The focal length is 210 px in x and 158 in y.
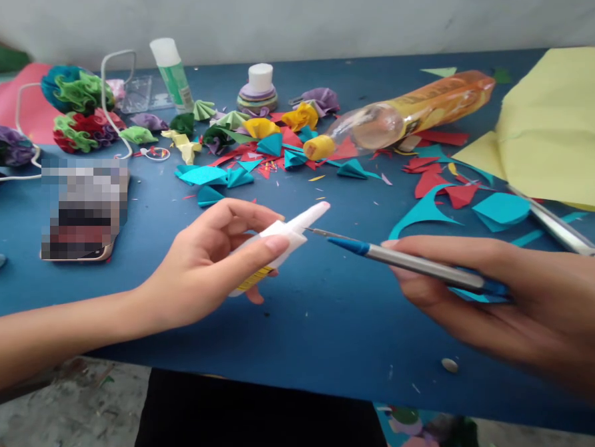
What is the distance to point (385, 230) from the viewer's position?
0.252 m

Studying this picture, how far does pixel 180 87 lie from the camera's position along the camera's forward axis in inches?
9.51

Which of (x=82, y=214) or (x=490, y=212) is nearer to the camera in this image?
(x=82, y=214)

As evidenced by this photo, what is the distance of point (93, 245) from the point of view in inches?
6.61

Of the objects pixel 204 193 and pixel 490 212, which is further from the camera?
pixel 490 212

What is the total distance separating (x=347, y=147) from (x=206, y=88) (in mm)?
301

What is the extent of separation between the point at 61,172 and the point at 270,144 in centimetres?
26.6

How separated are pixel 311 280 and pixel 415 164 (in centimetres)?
21.5

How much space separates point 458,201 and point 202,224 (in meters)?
0.267

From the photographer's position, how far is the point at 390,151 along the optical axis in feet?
0.997

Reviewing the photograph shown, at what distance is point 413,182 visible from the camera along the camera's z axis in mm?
287

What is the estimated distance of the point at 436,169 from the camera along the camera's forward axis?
303mm

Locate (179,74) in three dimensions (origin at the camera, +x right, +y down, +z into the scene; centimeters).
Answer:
(-14.5, -24.9, 23.0)

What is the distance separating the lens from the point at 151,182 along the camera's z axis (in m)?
0.228

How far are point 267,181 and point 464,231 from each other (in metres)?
0.206

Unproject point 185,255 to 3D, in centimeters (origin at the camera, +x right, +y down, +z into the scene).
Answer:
(-6.4, 2.5, 10.9)

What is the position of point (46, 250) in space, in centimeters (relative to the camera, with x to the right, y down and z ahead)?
(-25.8, 3.8, 15.1)

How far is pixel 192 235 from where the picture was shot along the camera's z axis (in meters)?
0.115

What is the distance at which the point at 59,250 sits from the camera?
0.512 ft

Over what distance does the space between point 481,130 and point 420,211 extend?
187 millimetres
